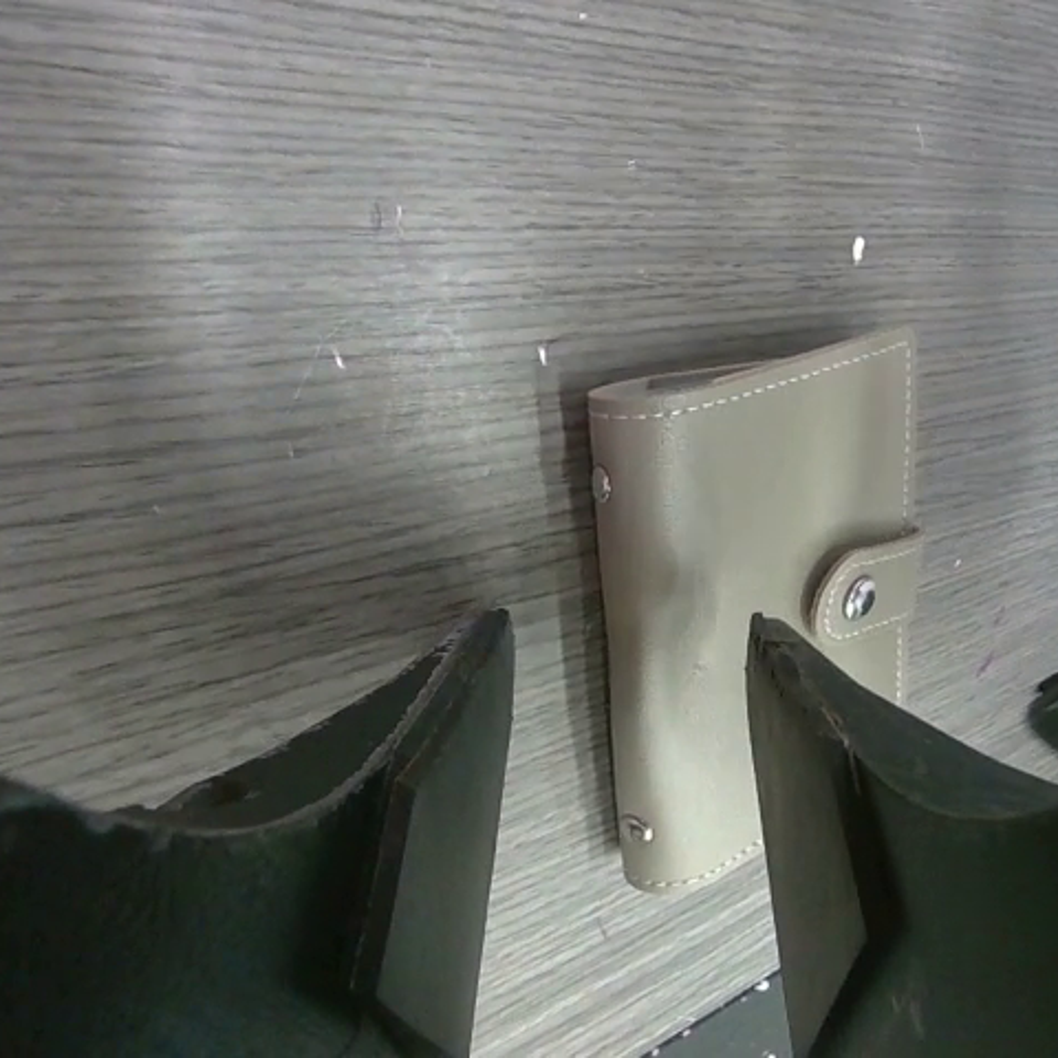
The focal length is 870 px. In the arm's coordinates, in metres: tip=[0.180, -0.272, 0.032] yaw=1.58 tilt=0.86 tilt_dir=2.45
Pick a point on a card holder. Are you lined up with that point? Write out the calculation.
Card holder: pixel (757, 483)
Going straight down, the gripper lands at: (593, 622)
Error right in the picture ≈ 0.025 m
Error up in the picture ≈ 0.025 m
Picture right, in the arm's axes = (cos(yaw), sin(yaw)) = (cos(1.58), sin(1.58)) = (-0.009, 1.000)
Picture up, in the arm's axes = (-sin(yaw), cos(yaw)) = (-1.000, -0.009)
Move = error right × picture right + error up × picture up = 0.025 × (-0.009, 1.000) + 0.025 × (-1.000, -0.009) = (-0.025, 0.025) m
New position = tip + move = (0.180, -0.272) + (-0.025, 0.025) = (0.155, -0.247) m
Distance to move = √((-0.025)² + 0.025²) = 0.035 m
Lined up (within 0.02 m)? 0.035 ≥ 0.02, so no
